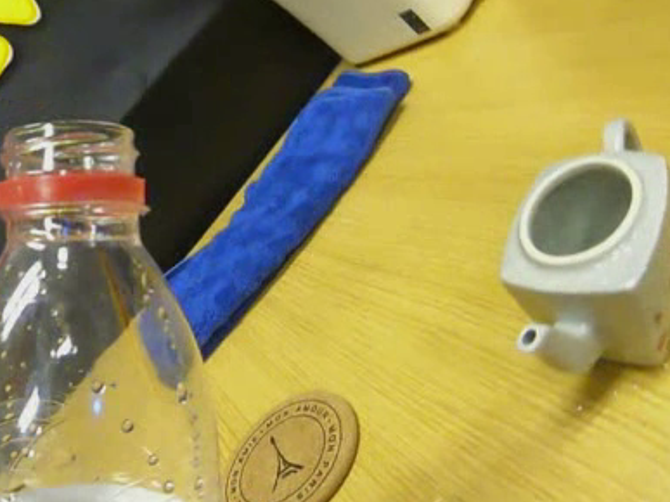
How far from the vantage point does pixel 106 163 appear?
0.089 m

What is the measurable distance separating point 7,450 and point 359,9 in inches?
21.47

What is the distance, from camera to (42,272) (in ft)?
0.269

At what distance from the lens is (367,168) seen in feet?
1.453

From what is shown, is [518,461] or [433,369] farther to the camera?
[433,369]

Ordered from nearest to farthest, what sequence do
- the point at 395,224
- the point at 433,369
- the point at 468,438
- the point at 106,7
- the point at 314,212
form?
the point at 468,438
the point at 433,369
the point at 395,224
the point at 314,212
the point at 106,7

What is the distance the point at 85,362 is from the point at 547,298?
13.3 cm

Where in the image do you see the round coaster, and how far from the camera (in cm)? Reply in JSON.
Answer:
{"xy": [291, 459], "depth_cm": 25.1}

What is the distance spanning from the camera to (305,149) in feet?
1.671

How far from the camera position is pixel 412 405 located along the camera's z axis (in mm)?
242

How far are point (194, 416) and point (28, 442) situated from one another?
0.030m

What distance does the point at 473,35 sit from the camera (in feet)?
1.524

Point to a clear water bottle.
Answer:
[78,385]

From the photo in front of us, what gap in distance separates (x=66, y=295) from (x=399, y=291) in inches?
9.63

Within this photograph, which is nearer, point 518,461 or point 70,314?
point 70,314

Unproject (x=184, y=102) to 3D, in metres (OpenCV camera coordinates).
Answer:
(-0.154, -0.186, 0.573)

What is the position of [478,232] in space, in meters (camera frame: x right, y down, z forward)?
(0.081, -0.012, 0.299)

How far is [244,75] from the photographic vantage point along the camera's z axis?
605 millimetres

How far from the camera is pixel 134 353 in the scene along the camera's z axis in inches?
3.38

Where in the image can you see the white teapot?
(603, 246)
